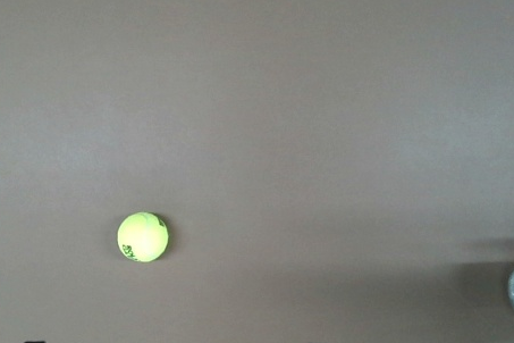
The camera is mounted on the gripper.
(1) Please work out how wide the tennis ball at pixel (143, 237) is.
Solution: approximately 7.0 centimeters
